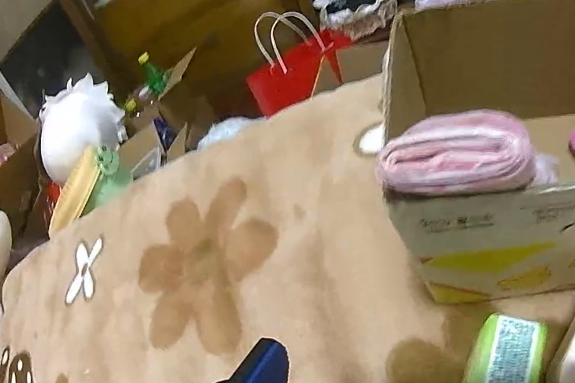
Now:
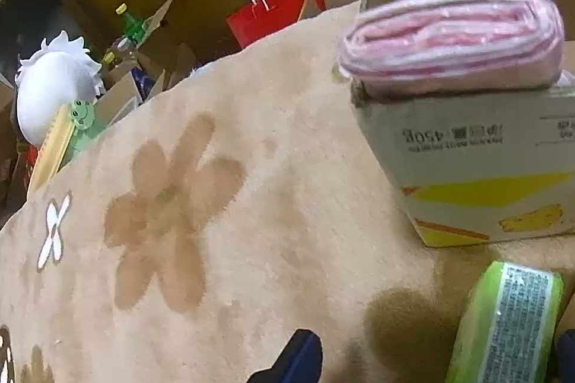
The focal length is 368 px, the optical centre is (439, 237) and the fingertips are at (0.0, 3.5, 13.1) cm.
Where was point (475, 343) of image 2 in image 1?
[477, 379]
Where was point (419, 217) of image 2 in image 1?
[432, 280]
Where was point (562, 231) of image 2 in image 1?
[552, 288]
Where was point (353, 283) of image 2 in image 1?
[375, 333]
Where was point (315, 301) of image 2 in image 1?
[341, 348]
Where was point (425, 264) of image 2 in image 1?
[436, 317]
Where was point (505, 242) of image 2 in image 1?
[504, 298]
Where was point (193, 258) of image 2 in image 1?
[229, 308]
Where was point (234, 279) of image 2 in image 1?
[268, 328]
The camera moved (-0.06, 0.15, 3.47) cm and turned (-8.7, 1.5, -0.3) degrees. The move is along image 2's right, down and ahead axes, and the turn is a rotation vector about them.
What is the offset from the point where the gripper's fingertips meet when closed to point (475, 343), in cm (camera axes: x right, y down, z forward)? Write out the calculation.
Same point in image 1: (477, 379)
Lens distortion: too large to triangulate
Depth by eye ≈ 11.3 cm
Right of the camera = (x − centre x) × depth ÷ focal length = (475 − 439) × 11.3 ÷ 368 = 1.1 cm
Down from the camera = (y − centre y) × depth ÷ focal length = (343 − 237) × 11.3 ÷ 368 = 3.3 cm
From the fingertips = (right, down, depth) − fingertips = (1.1, 3.3, 11.3) − (0.0, 3.5, 13.1) = (1.1, -0.2, -1.8) cm
Between the fingers? yes
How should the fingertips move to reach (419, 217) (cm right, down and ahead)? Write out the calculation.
Same point in image 1: (432, 280)
Lens distortion: small
With the camera's turn undone = (432, 280) rotated by (8.7, -1.5, 0.3) degrees = (422, 224)
Disparity in y = 224 − 217 = 7 px, too small to triangulate
Depth by eye ≈ 14.2 cm
Right of the camera = (x − centre x) × depth ÷ focal length = (419 − 439) × 14.2 ÷ 368 = -0.8 cm
Down from the camera = (y − centre y) × depth ÷ focal length = (217 − 237) × 14.2 ÷ 368 = -0.8 cm
From the fingertips = (right, down, depth) − fingertips = (-0.8, -0.8, 14.2) − (0.0, 3.5, 13.1) = (-0.8, -4.3, 1.1) cm
Between the fingers? no
